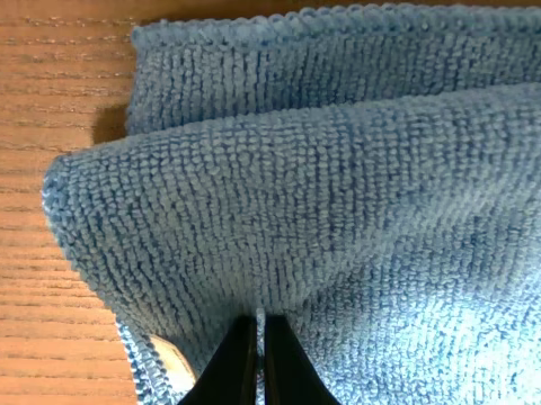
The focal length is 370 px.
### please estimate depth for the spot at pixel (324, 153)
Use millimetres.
Close to 69mm.

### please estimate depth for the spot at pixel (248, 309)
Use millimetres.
Close to 84mm.

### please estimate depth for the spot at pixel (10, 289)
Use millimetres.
Close to 89mm.

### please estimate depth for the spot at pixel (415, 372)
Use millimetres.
Close to 97mm.

